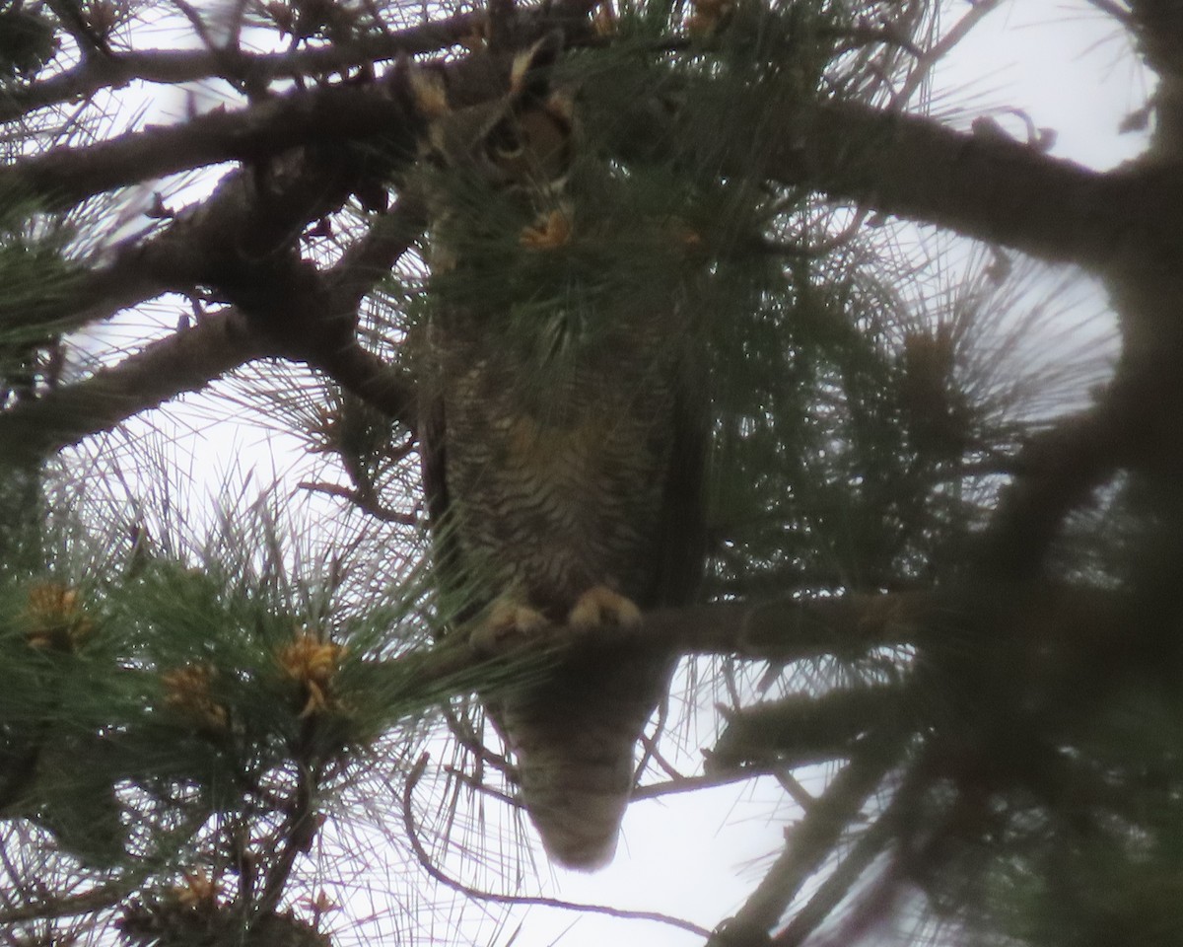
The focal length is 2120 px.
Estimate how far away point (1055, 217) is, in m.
0.995
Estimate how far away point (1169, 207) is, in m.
0.965
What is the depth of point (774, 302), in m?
1.080
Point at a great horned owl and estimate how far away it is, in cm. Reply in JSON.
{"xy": [551, 438], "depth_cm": 156.8}
